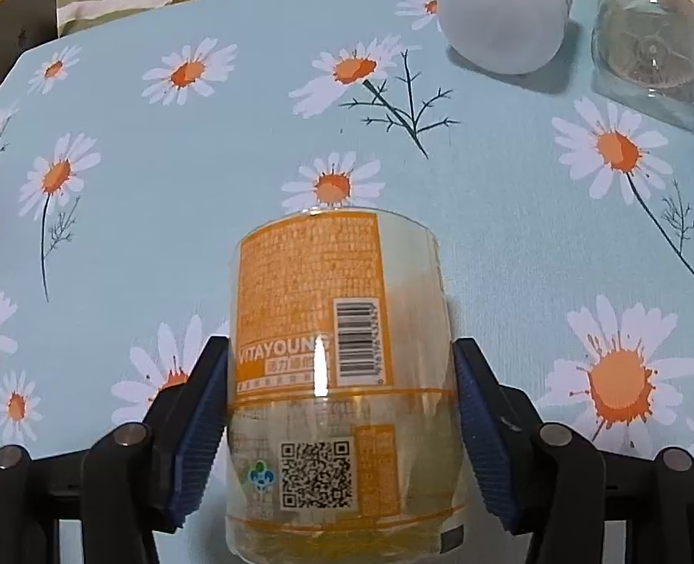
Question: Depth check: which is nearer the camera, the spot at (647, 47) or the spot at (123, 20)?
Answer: the spot at (647, 47)

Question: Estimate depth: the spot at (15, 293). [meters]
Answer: 0.176 meters

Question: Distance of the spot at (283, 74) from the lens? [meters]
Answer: 0.206 meters

